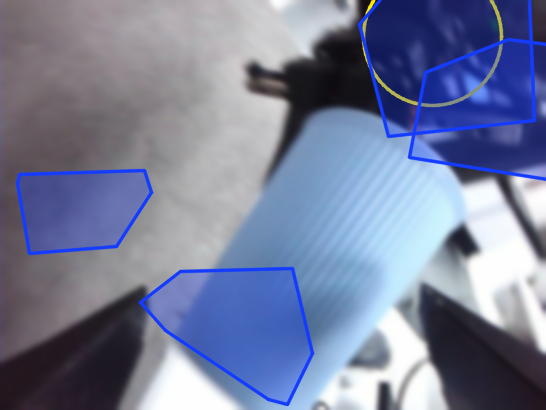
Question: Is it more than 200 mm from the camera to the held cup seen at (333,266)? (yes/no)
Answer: No

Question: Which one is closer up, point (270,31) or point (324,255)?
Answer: Point (324,255)

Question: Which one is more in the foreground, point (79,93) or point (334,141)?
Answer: Point (334,141)

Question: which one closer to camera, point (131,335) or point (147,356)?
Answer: Point (131,335)

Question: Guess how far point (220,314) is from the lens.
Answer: Around 130 mm

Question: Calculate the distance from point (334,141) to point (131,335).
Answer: Around 87 mm

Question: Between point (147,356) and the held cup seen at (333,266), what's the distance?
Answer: Around 218 mm

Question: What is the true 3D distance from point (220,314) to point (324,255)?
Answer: Around 40 mm

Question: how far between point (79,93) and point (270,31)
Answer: Around 474 mm

